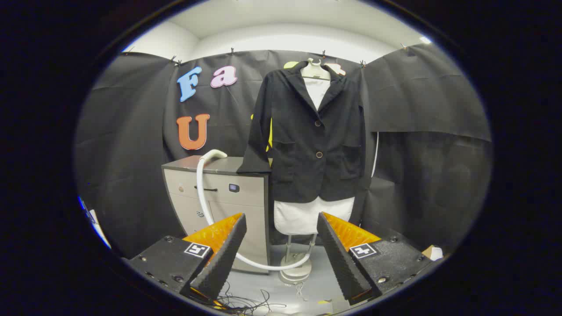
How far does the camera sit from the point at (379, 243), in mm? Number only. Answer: 63
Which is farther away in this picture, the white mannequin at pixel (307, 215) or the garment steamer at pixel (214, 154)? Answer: garment steamer
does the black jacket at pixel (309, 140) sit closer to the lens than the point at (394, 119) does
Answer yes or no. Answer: Yes.
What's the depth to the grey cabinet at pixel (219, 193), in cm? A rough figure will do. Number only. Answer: 52
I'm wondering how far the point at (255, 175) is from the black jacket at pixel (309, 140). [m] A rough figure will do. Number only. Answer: 0.24
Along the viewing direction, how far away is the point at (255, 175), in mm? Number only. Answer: 509
